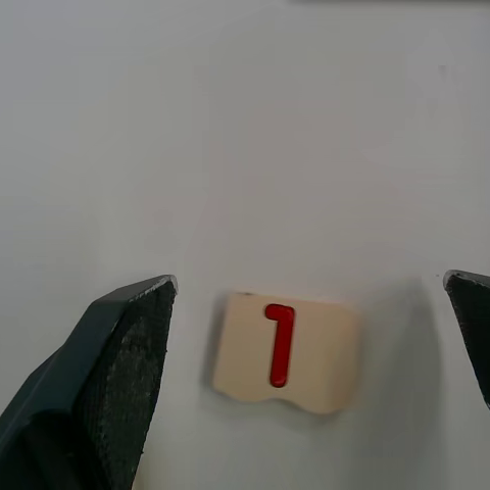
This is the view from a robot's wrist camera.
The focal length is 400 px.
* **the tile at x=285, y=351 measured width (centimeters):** 2.6
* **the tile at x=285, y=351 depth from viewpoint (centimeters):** 10.5
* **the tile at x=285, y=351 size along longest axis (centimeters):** 3.6
